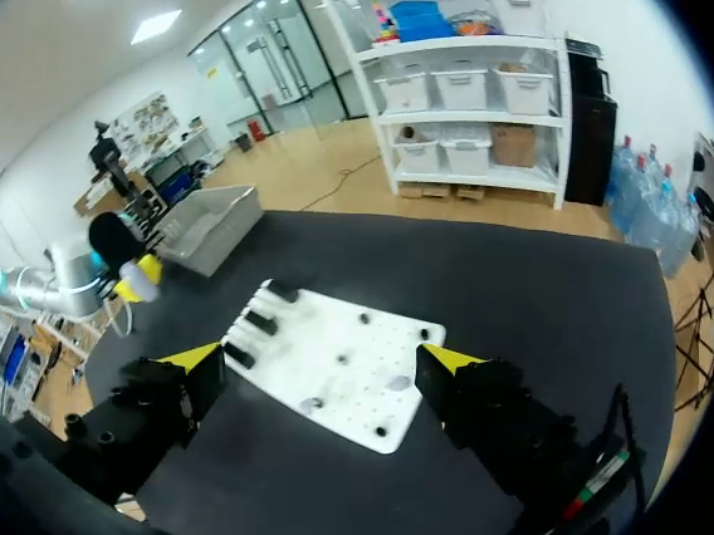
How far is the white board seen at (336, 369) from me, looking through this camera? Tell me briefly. 11.8 in or so.
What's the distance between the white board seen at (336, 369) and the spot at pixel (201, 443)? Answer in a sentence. It's about 9.0 in.
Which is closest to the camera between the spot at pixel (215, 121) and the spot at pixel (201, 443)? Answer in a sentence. It looks like the spot at pixel (201, 443) is nearer.
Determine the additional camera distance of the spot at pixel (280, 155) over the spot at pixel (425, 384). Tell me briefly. About 117.7 in further away.
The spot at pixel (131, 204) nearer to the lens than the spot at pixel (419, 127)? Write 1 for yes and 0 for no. 0
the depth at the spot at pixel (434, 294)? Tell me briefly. 13.3 in, roughly.
